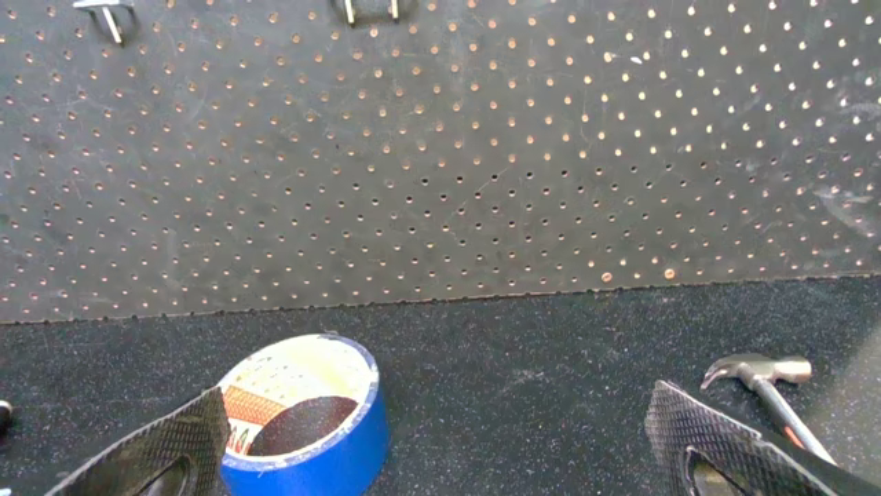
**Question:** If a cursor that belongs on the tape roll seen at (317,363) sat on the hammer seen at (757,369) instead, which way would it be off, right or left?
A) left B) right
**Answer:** B

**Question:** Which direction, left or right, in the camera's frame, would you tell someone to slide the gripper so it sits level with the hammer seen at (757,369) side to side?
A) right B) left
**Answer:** A

